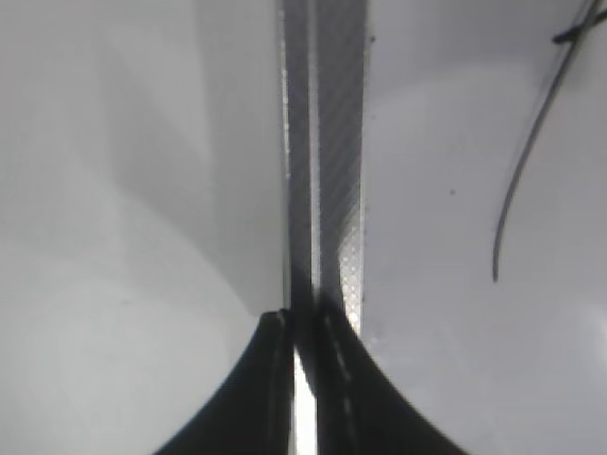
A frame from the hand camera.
What is the distance between the camera and the frame strip at (326, 135)?
Answer: approx. 9.3 centimeters
Depth estimate for the spot at pixel (479, 447), please.
Answer: approx. 14.3 centimeters
